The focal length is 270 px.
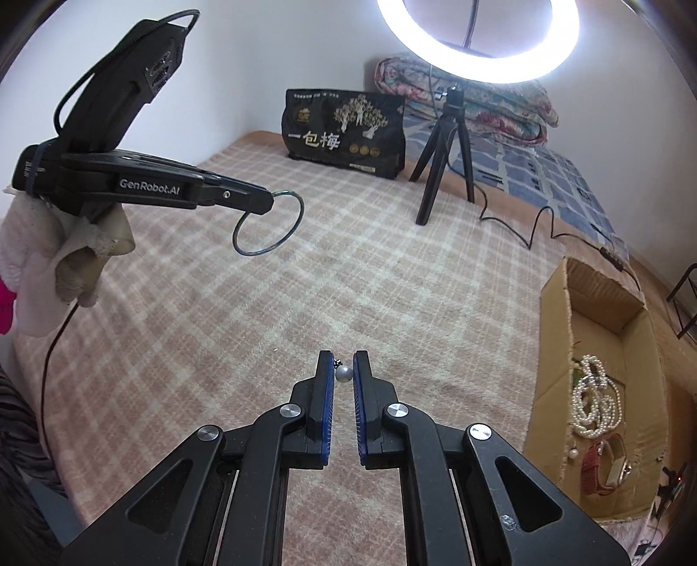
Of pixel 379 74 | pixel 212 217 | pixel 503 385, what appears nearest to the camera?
pixel 503 385

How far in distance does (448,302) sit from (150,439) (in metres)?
0.30

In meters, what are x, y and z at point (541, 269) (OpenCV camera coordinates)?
(0.271, -0.027, 0.293)

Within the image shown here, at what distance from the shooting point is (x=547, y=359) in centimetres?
18.2

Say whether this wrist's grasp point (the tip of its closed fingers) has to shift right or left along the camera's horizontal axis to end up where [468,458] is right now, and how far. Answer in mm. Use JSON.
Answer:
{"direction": "right", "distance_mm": 33}

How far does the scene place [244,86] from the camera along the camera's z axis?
47.5 centimetres

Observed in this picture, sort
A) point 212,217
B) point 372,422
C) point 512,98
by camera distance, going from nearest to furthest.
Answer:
point 372,422, point 212,217, point 512,98

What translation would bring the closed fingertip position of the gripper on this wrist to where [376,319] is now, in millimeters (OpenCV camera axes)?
(29, -9, 110)

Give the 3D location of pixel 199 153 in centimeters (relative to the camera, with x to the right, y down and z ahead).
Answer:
(-32.3, -30.5, 48.1)

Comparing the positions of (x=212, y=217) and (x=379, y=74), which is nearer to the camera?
(x=212, y=217)

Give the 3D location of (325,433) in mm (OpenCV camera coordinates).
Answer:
(-5, 43, 72)

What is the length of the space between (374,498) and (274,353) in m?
0.14

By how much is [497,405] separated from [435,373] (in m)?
0.06

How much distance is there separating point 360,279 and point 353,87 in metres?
0.97

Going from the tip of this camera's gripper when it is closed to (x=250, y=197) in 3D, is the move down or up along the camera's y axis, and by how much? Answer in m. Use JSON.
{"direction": "up", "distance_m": 0.099}

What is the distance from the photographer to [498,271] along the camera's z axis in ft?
0.94

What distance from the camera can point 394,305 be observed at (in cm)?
25.0

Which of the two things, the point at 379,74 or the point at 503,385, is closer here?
the point at 503,385

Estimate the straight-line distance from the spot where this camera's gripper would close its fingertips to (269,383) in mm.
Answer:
96

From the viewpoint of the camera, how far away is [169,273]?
0.27 meters

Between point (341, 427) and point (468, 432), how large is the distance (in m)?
0.13

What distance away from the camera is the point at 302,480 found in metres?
0.15

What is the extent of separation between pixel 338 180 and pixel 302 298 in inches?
9.97

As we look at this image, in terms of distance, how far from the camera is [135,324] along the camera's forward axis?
0.22 m

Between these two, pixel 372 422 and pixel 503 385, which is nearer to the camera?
pixel 372 422

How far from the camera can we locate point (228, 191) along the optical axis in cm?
15.1

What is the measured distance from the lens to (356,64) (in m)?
0.77
